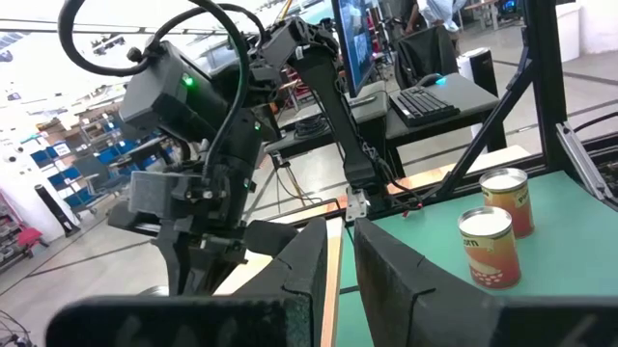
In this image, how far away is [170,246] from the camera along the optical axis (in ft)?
0.891

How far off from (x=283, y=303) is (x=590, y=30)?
5026mm

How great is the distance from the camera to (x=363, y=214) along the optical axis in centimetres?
73.3

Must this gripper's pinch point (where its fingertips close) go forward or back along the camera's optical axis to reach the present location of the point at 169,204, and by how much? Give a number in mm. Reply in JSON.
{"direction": "forward", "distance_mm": 121}

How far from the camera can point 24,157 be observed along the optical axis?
472.4 cm

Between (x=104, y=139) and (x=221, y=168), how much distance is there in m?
5.810

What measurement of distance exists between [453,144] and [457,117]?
216.7 cm

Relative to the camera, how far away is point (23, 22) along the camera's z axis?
269.9 centimetres

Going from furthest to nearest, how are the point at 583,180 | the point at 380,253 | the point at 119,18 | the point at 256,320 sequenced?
the point at 119,18, the point at 583,180, the point at 380,253, the point at 256,320

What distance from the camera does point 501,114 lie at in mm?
596

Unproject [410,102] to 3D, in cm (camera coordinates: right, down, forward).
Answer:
(36.5, -27.2, 115.1)

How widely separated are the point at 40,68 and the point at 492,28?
7.179 meters

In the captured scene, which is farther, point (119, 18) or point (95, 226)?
point (95, 226)

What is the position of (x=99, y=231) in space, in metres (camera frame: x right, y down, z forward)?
(-3.216, 0.843, 4.705)

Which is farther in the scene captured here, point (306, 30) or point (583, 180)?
point (583, 180)

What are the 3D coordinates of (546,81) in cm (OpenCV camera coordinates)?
(42.0, -17.1, 55.6)

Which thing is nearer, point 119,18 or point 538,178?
point 538,178

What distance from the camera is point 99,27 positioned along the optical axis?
362.3 cm

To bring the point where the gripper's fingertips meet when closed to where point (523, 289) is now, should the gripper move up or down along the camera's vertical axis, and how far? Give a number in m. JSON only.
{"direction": "down", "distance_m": 0.136}

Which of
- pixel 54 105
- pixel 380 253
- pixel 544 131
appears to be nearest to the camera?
pixel 380 253

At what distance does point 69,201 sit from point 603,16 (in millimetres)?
7656

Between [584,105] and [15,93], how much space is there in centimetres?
699.9

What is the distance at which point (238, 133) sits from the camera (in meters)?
0.300

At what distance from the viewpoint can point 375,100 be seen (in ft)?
3.794

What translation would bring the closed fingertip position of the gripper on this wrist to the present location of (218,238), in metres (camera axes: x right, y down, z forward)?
(-0.091, 0.035, 0.163)

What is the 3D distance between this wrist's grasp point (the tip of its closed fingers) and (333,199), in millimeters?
773

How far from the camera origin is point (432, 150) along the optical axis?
298.4cm
